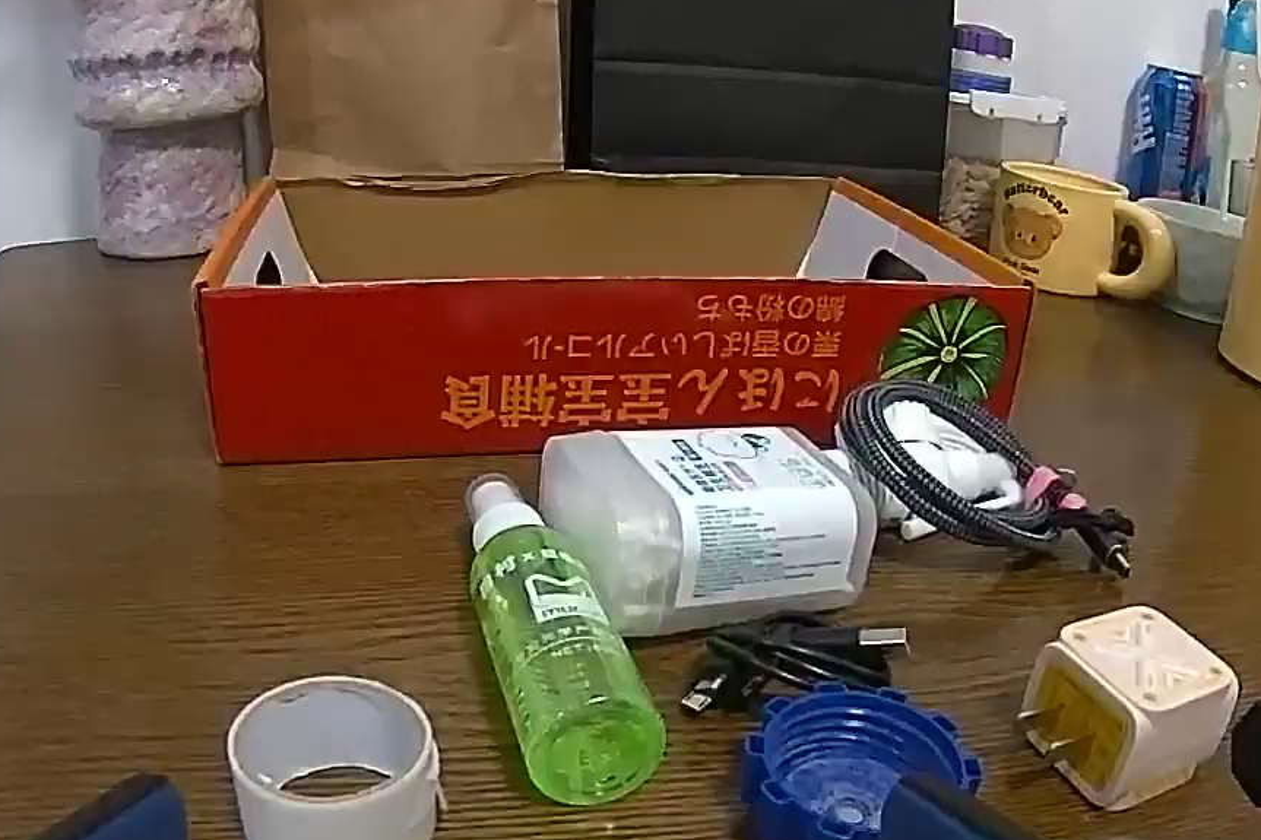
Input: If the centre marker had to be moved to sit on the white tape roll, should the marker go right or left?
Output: left
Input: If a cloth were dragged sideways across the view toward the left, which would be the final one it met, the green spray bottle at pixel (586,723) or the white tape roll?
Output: the white tape roll
